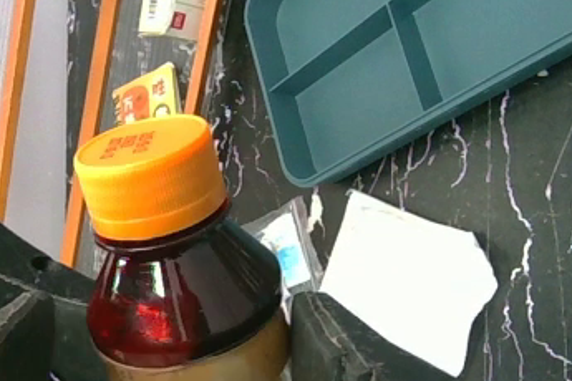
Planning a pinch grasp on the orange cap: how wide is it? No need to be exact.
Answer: My estimate is 28 millimeters.
